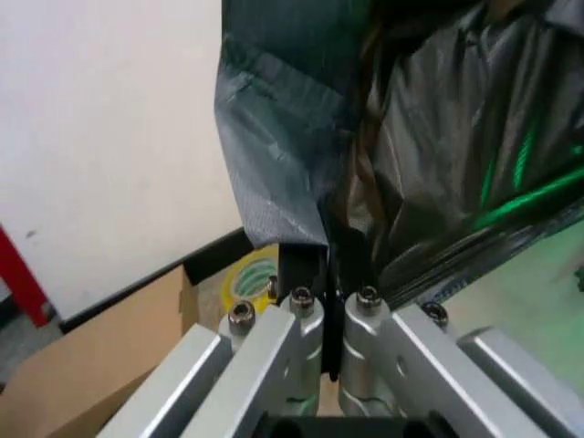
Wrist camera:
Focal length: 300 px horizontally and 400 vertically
### Guess how far point (94,145) is from the lens. Round it.
56 centimeters

### I'd like the distance from the camera to point (166,293). Round it.
62 centimeters

### What's the length of the vector from point (94,145) to point (153,169)? Round it.
11 centimeters

### Work out how far point (125,70) is from the camera's viewpoint. Round it.
54 centimeters

### Point (26,46) — depth? Round it.
49 centimeters

### From where this photo was taken, how far away is point (73,134)? Round it.
55 centimeters

### What distance is point (153,169) from the camera at? Round it.
61 centimeters

### please estimate depth for point (53,150)
Round it.
54 centimeters

